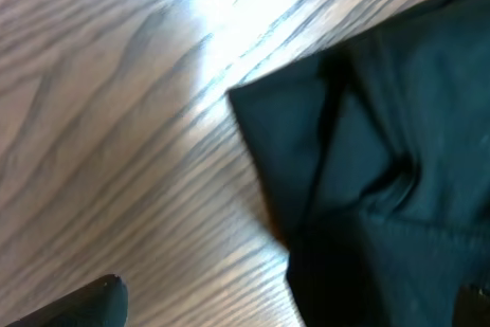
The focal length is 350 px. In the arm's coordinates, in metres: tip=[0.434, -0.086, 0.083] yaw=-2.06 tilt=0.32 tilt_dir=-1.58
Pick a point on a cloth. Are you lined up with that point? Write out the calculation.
Cloth: at (435, 134)
Spot straight below the gripper: (241, 186)
Offset right in the picture ≈ 0.068 m
Offset up in the picture ≈ 0.035 m
Picture right, in the arm's axes = (cos(yaw), sin(yaw)) = (cos(-2.06), sin(-2.06)) = (-0.470, -0.883)
Picture up, in the arm's axes = (-sin(yaw), cos(yaw)) = (0.883, -0.470)
Move = offset right · picture right + offset up · picture up = 0.068 · (-0.470, -0.883) + 0.035 · (0.883, -0.470) = (-0.001, -0.076) m
New position = tip + move = (0.434, -0.086) + (-0.001, -0.076) = (0.433, -0.162) m
Distance to move = √((-0.001)² + (-0.076)²) = 0.076 m
Lined up (within 0.02 m)? 0.076 ≥ 0.02, so no
